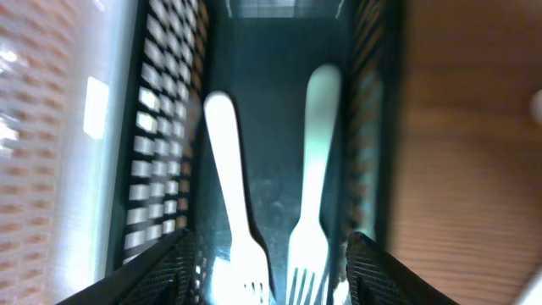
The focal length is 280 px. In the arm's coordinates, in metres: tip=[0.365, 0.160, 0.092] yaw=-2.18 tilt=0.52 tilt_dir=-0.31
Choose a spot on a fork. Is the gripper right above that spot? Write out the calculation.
Fork: at (309, 246)
Spot straight below the gripper: (292, 211)
Offset right in the image ≈ 0.012 m
Offset up in the image ≈ -0.024 m
Image right, in the arm's axes = (cos(yaw), sin(yaw)) = (cos(-2.18), sin(-2.18)) = (-0.572, -0.820)
Image up, in the arm's axes = (-sin(yaw), cos(yaw)) = (0.820, -0.572)
Move = offset right · image right + offset up · image up = 0.012 · (-0.572, -0.820) + (-0.024) · (0.820, -0.572) = (-0.027, 0.004) m
New position = tip + move = (0.365, 0.160) + (-0.027, 0.004) = (0.338, 0.164) m
Distance to move = √((-0.027)² + 0.004²) = 0.027 m
Lined up (within 0.02 m)? 0.027 ≥ 0.02, so no
